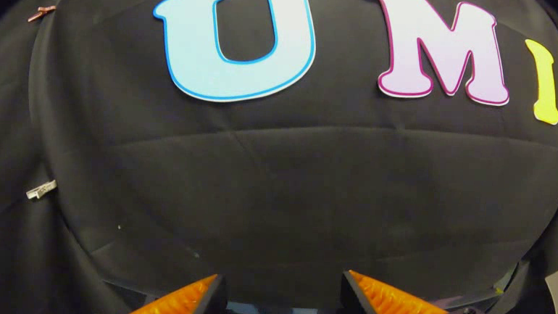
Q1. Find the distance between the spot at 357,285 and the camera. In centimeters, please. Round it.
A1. 11 cm.

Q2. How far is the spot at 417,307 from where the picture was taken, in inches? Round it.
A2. 3 in.

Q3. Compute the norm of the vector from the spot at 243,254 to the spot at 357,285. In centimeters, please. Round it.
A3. 48 cm.

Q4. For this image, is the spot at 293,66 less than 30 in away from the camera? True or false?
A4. True.

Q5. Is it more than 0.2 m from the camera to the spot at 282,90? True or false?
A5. True.

